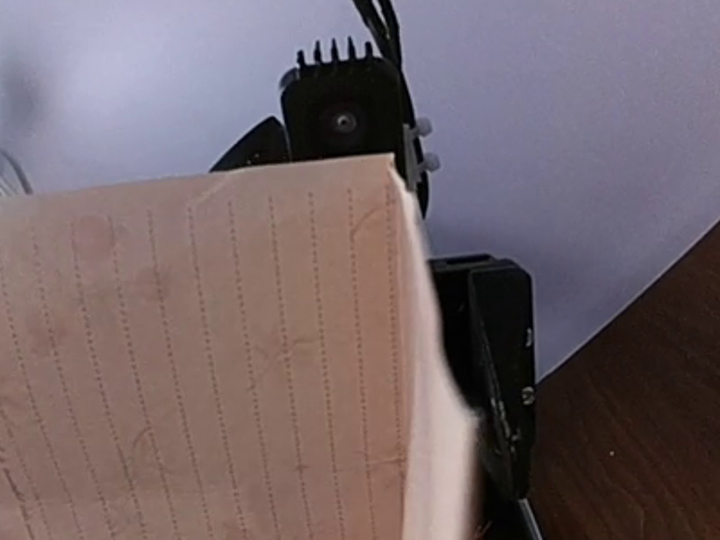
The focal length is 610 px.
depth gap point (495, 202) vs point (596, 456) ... 17 cm
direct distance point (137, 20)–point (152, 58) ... 5 cm
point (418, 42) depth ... 69 cm
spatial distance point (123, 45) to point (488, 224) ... 51 cm
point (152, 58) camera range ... 69 cm
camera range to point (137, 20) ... 68 cm
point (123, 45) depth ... 69 cm
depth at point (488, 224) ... 75 cm
